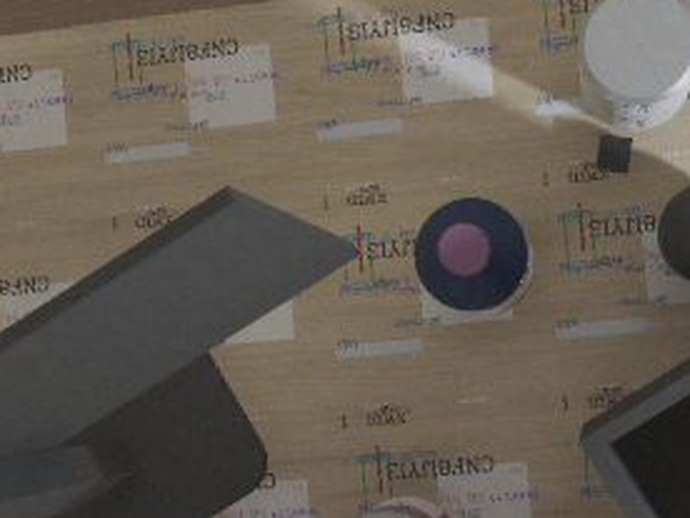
The distance from the camera to the spot at pixel (643, 456) is 100.1 cm.
Of the spot at pixel (176, 248) and the spot at pixel (161, 496), the camera is closer to the spot at pixel (176, 248).
From the viewpoint of this photo, the spot at pixel (196, 394) is 104.8 cm away.
The spot at pixel (546, 163) lies at roughly 102.7 cm from the camera.
Behind the spot at pixel (466, 211), at a greater camera distance, sits the spot at pixel (146, 78), by 16.4 cm.
The 3D distance between the spot at pixel (161, 496) and the spot at pixel (176, 248) comes to 46.9 cm.
The spot at pixel (643, 456) lies at a distance from the spot at pixel (196, 394) of about 30.9 cm.
